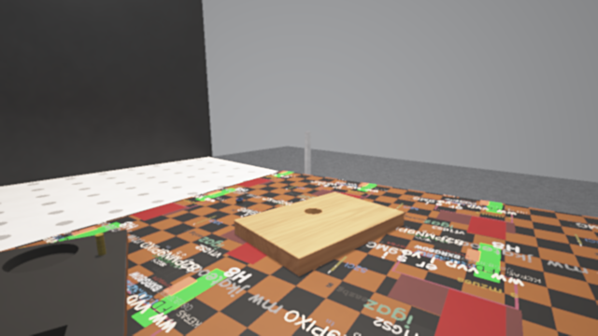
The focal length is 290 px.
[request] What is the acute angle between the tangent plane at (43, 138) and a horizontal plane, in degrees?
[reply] 90°.
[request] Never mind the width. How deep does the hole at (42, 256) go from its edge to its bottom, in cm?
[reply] 1 cm.
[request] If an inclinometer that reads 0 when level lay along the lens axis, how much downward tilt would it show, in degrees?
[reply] 12°.
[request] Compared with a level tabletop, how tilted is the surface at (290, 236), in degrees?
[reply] 0°.
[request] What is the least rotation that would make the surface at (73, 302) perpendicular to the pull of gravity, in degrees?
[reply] 0°.
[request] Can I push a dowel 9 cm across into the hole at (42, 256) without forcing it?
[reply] Nope.
